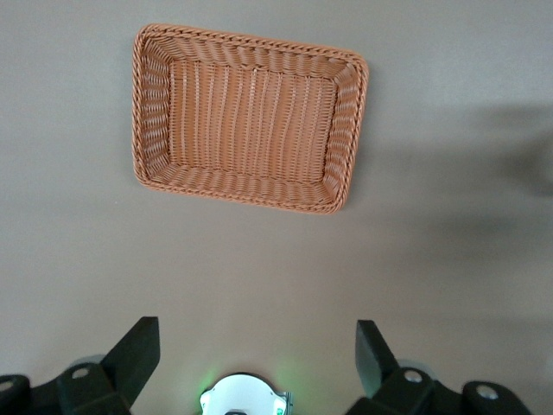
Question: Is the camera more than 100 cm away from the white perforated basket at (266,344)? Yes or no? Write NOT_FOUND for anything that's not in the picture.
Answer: NOT_FOUND

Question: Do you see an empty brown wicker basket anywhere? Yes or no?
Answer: yes

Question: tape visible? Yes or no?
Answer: no

